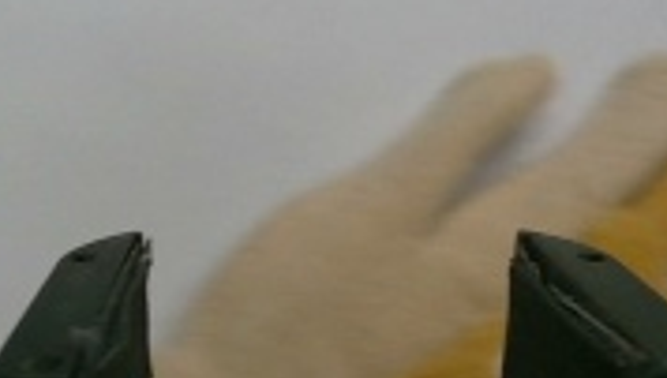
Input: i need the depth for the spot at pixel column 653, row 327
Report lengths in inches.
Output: 3.1 inches
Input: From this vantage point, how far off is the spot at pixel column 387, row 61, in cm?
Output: 21.0 centimeters
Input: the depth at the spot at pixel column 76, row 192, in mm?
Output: 175 millimeters
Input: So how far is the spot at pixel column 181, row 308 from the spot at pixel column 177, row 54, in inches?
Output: 2.8 inches
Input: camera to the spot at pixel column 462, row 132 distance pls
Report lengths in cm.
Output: 19.3 centimeters
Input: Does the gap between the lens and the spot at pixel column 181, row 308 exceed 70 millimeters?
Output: yes
